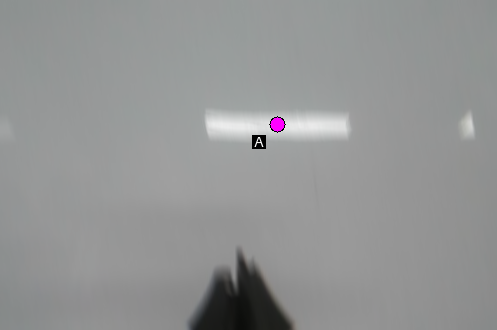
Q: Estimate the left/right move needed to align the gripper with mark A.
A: 3.3 cm right
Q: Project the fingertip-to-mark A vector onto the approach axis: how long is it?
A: about 25.0 cm
